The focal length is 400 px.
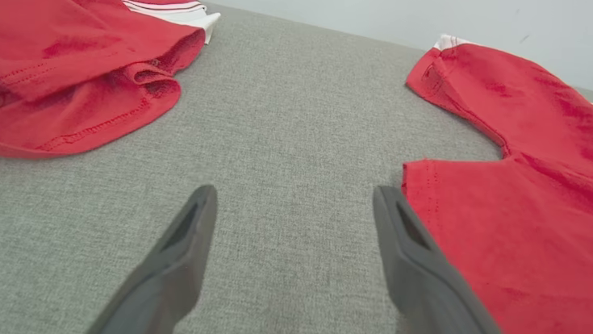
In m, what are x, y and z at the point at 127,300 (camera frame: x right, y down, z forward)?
(-0.030, 0.023, 0.069)

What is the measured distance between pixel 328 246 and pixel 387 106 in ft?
0.45

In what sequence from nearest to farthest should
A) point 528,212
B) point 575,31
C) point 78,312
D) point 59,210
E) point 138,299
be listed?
point 138,299, point 78,312, point 59,210, point 528,212, point 575,31

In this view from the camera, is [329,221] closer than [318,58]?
Yes

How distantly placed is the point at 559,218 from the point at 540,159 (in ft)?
0.14

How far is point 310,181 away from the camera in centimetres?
21.9

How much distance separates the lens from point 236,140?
232mm

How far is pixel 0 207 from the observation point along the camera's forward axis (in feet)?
0.58

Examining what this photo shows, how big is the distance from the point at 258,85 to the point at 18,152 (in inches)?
5.95

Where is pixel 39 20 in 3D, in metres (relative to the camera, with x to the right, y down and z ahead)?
(-0.151, -0.086, 0.224)

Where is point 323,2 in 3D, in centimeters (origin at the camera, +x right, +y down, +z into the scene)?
(3.7, -23.5, 55.8)

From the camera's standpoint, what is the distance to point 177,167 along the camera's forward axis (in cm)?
20.9

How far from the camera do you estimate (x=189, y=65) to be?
0.28 m

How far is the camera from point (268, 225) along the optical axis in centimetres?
19.4

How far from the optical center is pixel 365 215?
8.29 inches

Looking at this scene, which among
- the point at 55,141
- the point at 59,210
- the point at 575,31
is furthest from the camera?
the point at 575,31

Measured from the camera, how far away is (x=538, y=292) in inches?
7.73

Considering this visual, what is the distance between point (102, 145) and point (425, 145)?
0.20m

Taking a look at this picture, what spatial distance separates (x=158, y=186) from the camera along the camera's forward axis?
0.20 m

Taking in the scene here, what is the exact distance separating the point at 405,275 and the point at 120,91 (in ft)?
0.68

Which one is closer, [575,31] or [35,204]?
[35,204]

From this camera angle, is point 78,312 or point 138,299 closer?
point 138,299

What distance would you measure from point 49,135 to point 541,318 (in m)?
0.26
